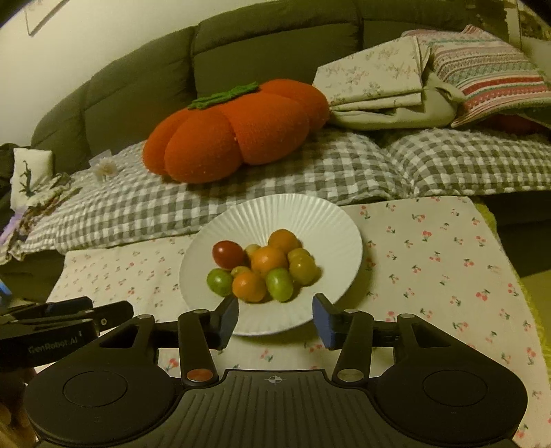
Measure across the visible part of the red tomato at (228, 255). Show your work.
Real size: about 3.7 cm
Opposite edges: (212, 255), (244, 255)
Size in pixels = 244 - 212 = 32 px
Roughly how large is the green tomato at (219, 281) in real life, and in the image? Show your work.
Real size: about 2.7 cm
Opposite edges: (214, 292), (225, 270)
Size in pixels = sqrt((225 - 214)^2 + (292 - 270)^2) = 25 px
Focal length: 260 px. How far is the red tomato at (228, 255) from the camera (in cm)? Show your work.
Depth = focal length * real size / size in pixels = 260 * 3.7 / 32 = 30.1 cm
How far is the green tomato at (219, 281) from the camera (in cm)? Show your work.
Depth = focal length * real size / size in pixels = 260 * 2.7 / 25 = 28.1 cm
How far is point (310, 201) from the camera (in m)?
0.338
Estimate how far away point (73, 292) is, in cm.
37.0
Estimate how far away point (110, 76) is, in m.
0.766
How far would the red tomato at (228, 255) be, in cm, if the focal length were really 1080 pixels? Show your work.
Depth = focal length * real size / size in pixels = 1080 * 3.7 / 32 = 124.9 cm
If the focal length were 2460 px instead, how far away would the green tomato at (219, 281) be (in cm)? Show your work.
Depth = focal length * real size / size in pixels = 2460 * 2.7 / 25 = 265.7 cm
